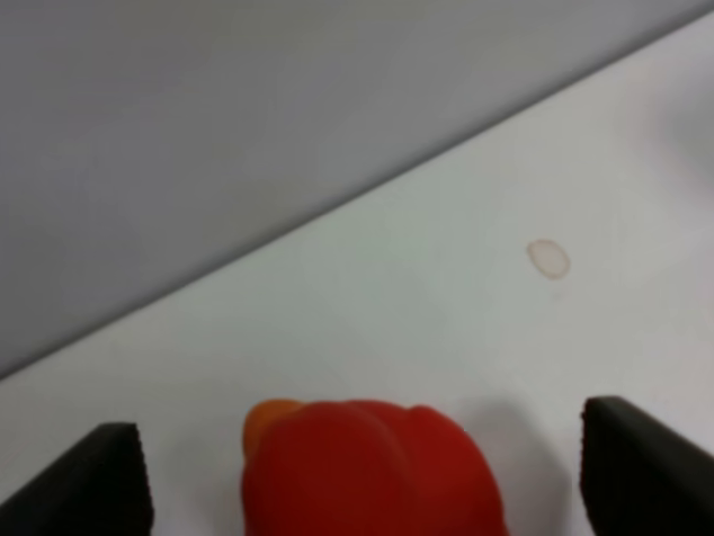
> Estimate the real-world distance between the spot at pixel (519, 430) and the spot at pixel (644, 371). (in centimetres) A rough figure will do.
They're about 3 centimetres apart.
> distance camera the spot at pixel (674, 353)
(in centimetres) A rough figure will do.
Depth: 15 centimetres.
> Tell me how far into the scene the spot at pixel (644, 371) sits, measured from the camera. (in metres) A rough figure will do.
It's 0.14 metres away.
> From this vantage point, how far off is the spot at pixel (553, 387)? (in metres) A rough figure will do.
I'd say 0.14 metres.
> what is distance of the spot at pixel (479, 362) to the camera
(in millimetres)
146 millimetres from the camera.
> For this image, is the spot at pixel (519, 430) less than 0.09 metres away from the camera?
No.
